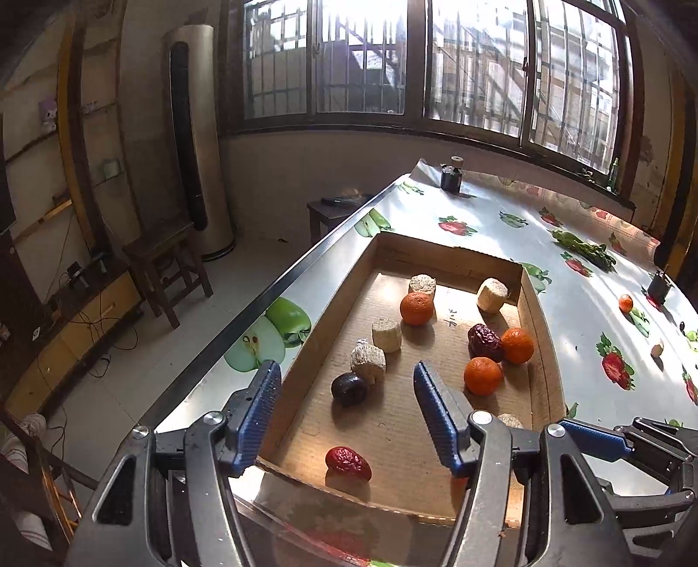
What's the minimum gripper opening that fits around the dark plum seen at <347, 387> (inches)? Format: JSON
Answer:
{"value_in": 1}
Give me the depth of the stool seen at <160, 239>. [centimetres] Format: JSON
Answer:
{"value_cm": 111}
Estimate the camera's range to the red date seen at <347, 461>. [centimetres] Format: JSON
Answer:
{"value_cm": 14}
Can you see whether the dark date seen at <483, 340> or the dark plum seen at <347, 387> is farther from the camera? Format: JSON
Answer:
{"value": "dark date"}
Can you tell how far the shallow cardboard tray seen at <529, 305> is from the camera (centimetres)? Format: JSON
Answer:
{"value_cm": 26}
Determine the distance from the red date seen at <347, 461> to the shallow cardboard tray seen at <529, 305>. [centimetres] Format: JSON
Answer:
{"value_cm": 25}
